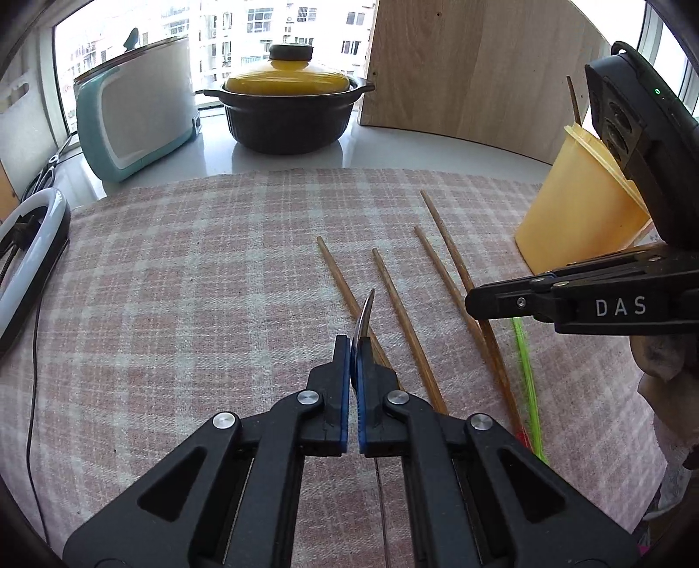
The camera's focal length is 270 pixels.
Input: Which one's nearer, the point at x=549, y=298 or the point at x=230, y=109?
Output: The point at x=549, y=298
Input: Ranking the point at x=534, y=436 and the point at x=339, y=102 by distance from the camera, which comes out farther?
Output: The point at x=339, y=102
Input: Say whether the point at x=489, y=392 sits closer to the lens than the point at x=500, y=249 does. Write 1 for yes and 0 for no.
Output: 1
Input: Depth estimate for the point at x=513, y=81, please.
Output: 31.4 centimetres
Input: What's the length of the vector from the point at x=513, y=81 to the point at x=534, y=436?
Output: 51.7 centimetres
